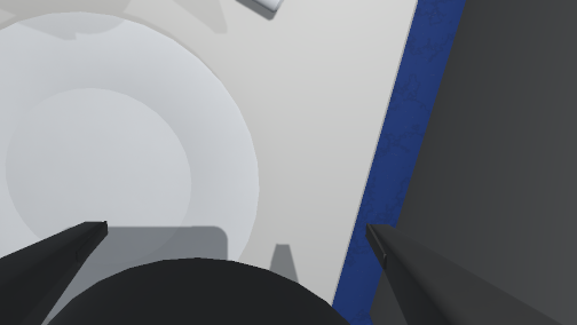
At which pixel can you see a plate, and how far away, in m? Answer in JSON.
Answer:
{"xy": [89, 148], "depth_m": 0.346}

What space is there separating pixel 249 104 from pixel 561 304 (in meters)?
0.456

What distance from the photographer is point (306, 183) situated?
14.55 inches

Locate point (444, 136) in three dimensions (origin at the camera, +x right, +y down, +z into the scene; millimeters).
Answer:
(315, -52, 941)

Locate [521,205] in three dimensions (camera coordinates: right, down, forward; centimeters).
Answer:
(32.6, 6.1, 66.1)

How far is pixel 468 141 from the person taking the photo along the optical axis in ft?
2.764

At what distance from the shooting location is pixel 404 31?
342mm

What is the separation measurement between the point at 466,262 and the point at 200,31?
62.3cm

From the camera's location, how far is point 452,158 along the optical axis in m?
0.889

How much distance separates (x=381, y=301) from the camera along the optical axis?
1.096 meters

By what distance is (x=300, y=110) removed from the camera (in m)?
0.353

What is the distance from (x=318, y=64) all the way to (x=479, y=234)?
1.737 feet

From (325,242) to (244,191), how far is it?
0.085m

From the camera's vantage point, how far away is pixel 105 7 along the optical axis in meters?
0.323

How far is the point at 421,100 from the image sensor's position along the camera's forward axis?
1.022 m
